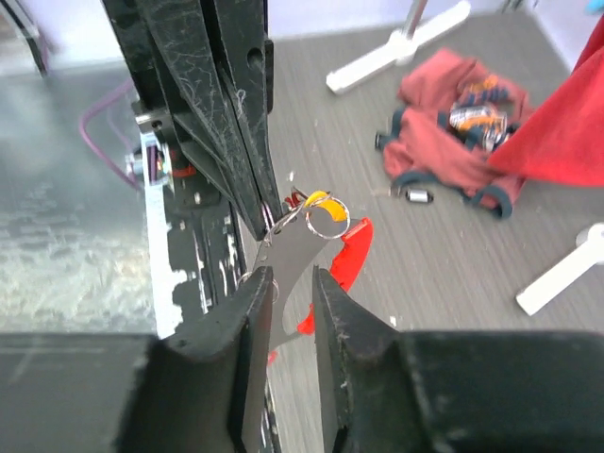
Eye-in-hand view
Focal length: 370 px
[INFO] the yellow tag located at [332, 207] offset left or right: 2.1 centimeters right
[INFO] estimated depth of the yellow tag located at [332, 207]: 19.1 centimeters
